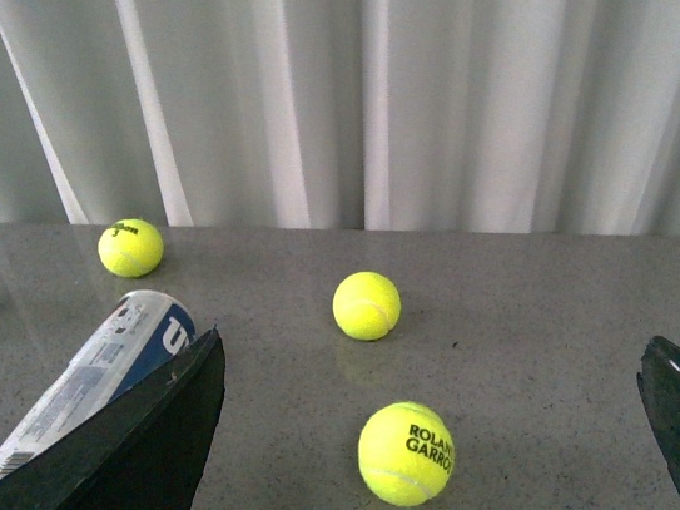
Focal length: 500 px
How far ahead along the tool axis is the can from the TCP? 23.7 cm.
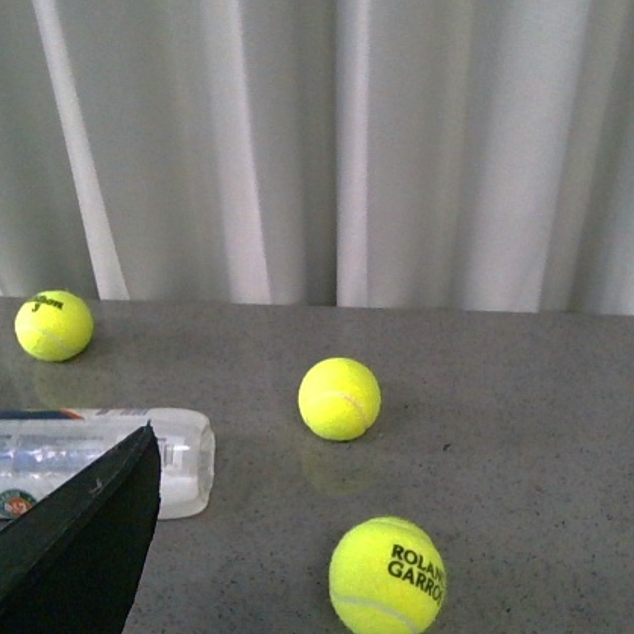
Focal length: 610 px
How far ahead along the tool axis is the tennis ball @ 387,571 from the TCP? 13.8 cm.
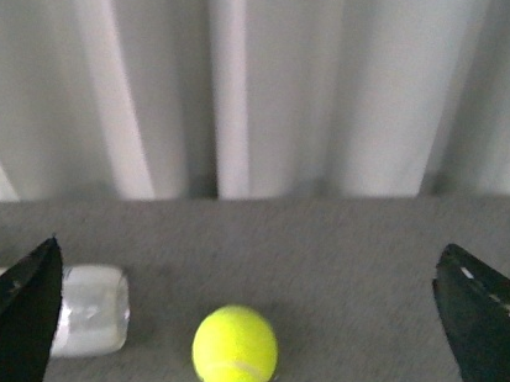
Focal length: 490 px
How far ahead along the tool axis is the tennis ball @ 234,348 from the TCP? 17.2 cm.
